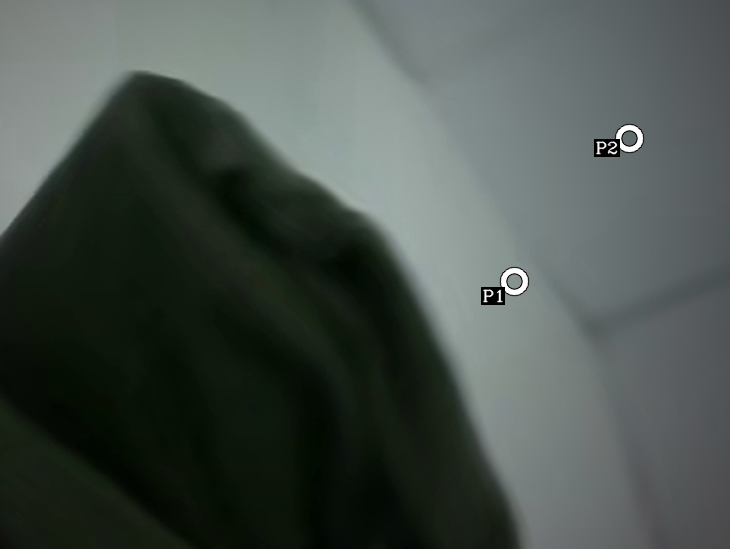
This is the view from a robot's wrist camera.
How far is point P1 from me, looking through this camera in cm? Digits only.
107.5

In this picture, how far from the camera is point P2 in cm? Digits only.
107.3

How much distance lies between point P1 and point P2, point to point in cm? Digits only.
15.0

